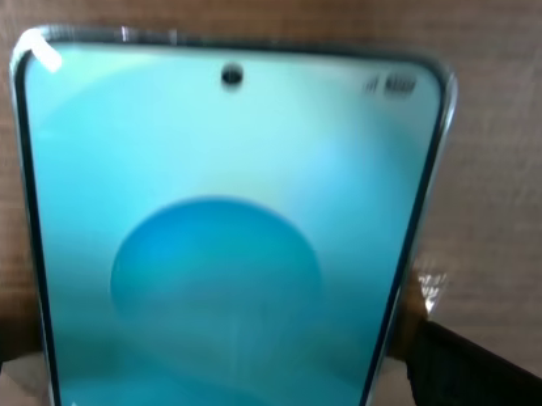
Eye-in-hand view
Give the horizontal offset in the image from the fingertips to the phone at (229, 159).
Right 0.004 m.
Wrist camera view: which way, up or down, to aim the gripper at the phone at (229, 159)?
Up.
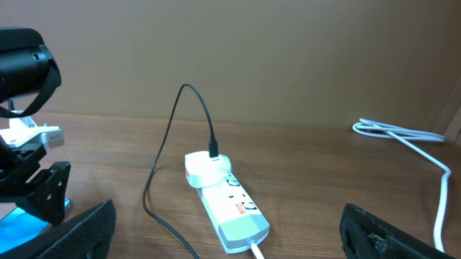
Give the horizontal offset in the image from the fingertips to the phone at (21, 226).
Left 0.264 m.
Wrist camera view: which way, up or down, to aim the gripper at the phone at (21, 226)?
Down.
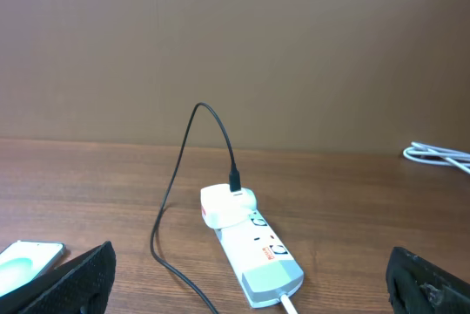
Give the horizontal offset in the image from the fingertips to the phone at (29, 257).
Left 0.257 m.
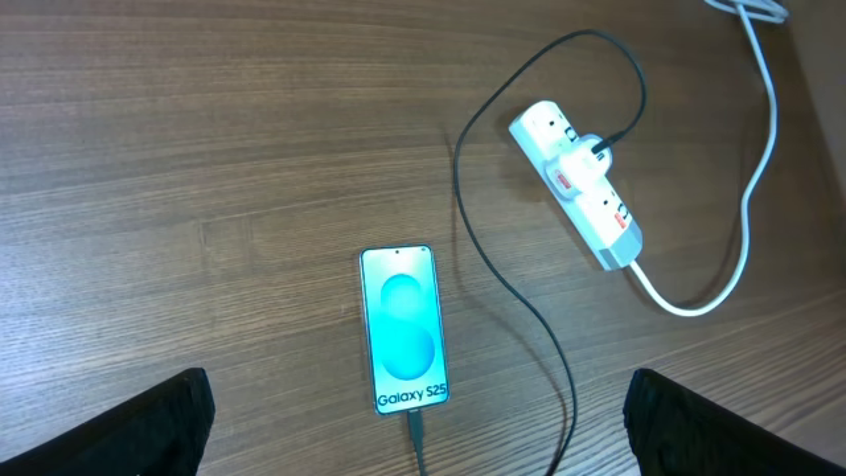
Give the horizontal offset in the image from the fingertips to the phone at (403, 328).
Left 0.018 m.
